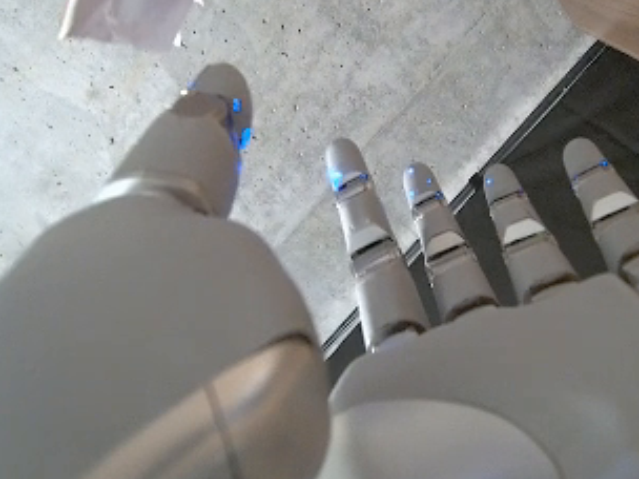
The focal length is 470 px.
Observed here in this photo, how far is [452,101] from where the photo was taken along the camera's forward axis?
33.57 inches

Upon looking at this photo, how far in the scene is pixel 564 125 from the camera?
2.492 ft

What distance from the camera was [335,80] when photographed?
837 millimetres

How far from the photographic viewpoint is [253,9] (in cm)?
77.7

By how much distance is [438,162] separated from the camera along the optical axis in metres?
0.92

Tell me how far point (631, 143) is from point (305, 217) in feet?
2.02

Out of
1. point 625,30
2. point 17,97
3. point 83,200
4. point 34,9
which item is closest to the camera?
point 625,30

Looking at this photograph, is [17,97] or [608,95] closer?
[608,95]

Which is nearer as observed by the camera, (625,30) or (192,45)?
(625,30)

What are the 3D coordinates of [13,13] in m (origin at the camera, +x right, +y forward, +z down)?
(-0.456, 0.791, -0.322)

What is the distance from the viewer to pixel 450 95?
0.85 m

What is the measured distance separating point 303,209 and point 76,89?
16.82 inches

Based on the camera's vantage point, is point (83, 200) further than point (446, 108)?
Yes

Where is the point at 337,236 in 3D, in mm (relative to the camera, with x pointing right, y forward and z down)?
(47, 1013, -8)

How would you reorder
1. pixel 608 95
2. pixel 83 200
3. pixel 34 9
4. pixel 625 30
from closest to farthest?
pixel 625 30 → pixel 608 95 → pixel 34 9 → pixel 83 200

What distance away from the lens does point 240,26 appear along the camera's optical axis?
2.591 feet

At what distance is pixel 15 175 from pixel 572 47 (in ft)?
3.40

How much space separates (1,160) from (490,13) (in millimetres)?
890

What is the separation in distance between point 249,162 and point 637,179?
0.67m

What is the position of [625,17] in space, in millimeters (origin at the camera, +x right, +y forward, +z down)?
(408, 544, -272)

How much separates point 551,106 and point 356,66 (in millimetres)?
375

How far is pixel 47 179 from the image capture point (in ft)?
3.09

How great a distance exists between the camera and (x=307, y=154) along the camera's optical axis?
914 millimetres
